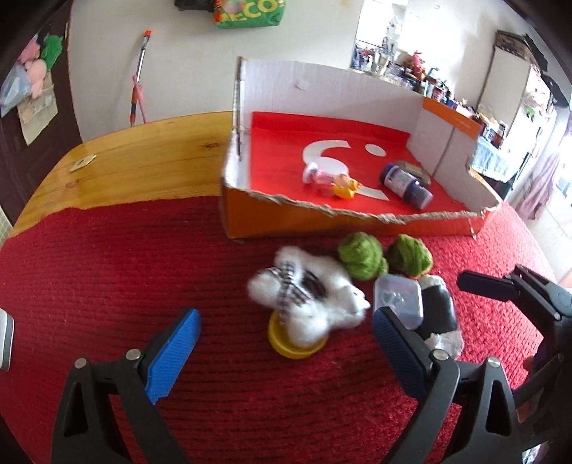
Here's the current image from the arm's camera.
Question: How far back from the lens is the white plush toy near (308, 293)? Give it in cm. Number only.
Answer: 10.9

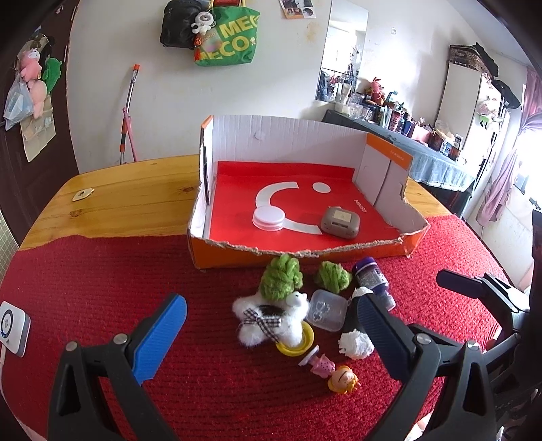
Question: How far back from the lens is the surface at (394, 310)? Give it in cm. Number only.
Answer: 17.9

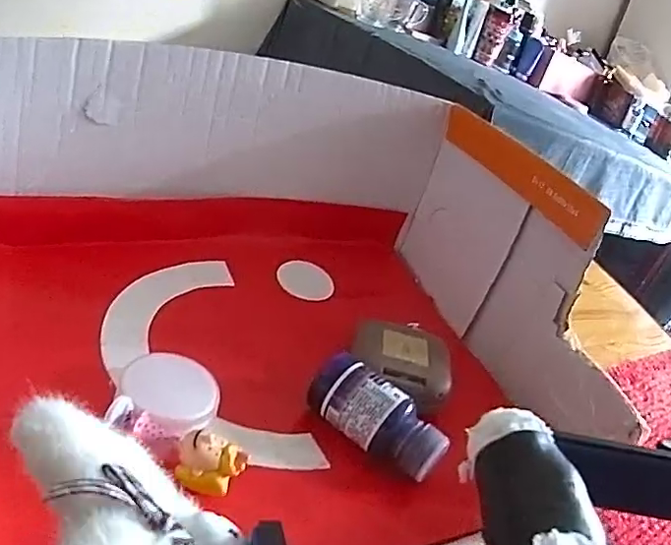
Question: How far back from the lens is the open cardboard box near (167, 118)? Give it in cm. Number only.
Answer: 28.8

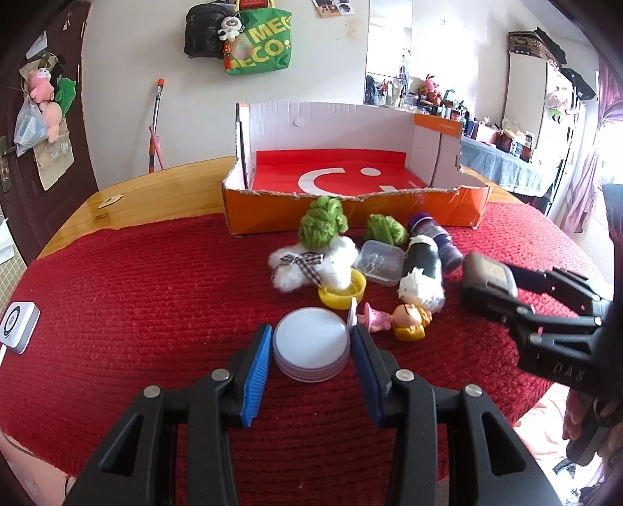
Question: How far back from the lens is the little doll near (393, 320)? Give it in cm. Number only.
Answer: 12.7

